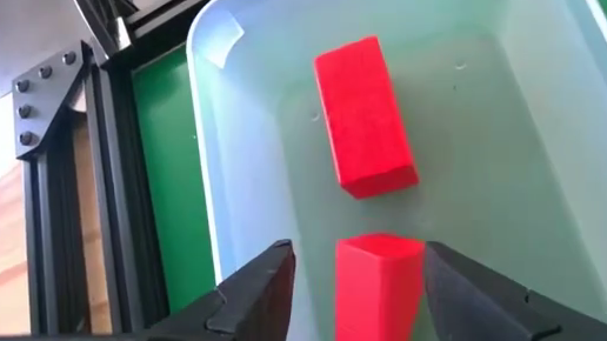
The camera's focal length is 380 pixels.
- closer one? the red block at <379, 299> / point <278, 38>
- the red block at <379, 299>
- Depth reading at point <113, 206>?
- 225 mm
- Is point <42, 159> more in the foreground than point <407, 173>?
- no
